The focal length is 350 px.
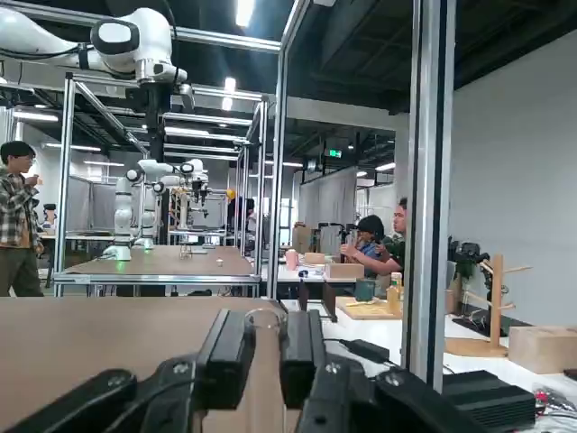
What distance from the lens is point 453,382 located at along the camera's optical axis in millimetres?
673

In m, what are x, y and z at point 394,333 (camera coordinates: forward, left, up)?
(1.166, -0.346, -0.379)

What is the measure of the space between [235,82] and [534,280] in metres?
4.210

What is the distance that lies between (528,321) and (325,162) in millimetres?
3668

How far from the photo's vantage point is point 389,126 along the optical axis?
575.2 centimetres

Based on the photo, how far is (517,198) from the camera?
3806 mm

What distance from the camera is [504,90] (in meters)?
4.055

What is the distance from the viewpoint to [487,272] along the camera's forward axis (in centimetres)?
116.2

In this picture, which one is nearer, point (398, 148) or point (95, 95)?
point (95, 95)

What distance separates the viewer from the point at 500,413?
59.8cm

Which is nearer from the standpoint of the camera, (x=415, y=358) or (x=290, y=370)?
(x=290, y=370)

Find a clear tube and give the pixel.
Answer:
(263, 356)

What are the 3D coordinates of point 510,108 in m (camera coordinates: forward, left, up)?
(3.958, -2.513, 1.278)

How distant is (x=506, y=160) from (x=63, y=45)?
4358 millimetres

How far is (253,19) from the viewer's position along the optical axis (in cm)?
346.2

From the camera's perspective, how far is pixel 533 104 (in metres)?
3.693

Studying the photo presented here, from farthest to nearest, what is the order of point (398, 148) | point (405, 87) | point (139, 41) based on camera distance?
point (398, 148) > point (405, 87) > point (139, 41)

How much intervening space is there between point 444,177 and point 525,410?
48.4 centimetres
